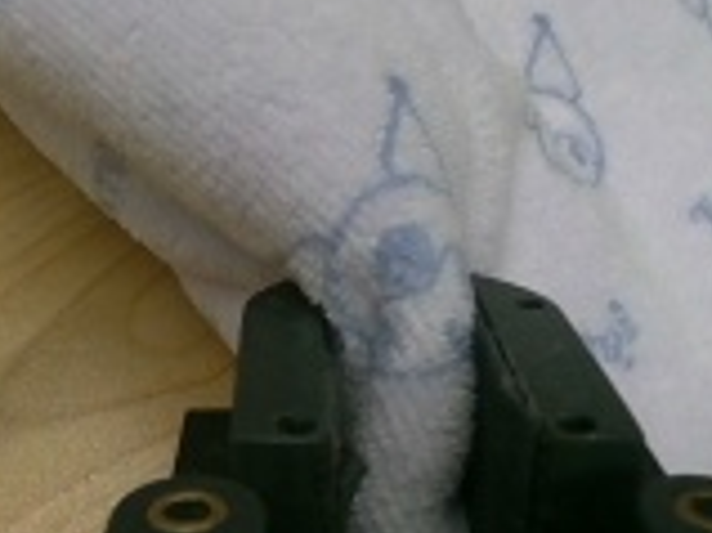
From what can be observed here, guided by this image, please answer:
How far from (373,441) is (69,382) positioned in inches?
1.94

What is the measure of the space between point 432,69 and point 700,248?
4.4 centimetres

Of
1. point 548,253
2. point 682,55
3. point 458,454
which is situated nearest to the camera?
point 458,454

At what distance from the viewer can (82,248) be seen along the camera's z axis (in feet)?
0.43

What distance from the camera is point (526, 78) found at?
124 mm

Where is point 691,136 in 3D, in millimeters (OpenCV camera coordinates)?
(44, -17, 131)

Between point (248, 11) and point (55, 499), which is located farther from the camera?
point (55, 499)

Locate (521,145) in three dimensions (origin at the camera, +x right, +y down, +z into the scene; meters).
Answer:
(0.020, -0.014, 0.119)

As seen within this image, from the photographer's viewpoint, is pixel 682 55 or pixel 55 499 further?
pixel 682 55

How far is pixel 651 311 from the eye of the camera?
116 millimetres

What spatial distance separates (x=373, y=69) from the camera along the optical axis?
0.10 meters

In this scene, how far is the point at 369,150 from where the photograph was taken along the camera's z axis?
0.296ft

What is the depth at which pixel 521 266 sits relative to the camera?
11.2 cm

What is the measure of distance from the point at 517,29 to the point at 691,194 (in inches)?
1.22

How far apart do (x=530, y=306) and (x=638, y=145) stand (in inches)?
1.66

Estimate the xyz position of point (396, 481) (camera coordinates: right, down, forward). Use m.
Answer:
(0.004, 0.020, 0.090)

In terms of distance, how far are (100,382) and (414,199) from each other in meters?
0.06

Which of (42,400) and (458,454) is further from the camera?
(42,400)

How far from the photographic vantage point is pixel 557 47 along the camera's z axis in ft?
0.43

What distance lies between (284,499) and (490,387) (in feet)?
0.07

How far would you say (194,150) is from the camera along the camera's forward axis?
0.09 metres

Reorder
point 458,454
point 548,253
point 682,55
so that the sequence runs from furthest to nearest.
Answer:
point 682,55 → point 548,253 → point 458,454

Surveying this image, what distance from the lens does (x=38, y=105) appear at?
97 mm
